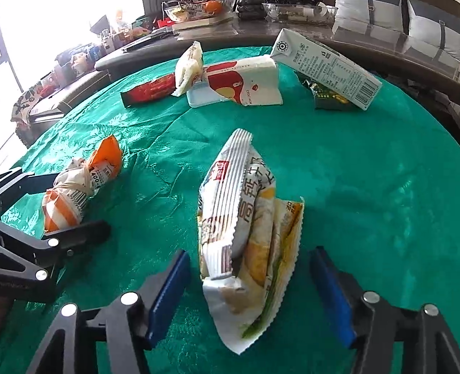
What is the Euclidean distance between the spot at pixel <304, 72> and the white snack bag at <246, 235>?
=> around 193 millimetres
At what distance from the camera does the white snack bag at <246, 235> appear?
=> around 93 millimetres
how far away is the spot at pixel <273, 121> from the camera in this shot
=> around 205 millimetres
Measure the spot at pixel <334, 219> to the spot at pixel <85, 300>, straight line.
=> around 174 millimetres
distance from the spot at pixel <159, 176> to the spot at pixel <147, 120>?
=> around 105 millimetres
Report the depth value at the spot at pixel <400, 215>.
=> around 121 millimetres
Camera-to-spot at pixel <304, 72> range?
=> around 204 millimetres
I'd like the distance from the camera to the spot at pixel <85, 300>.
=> around 112 millimetres
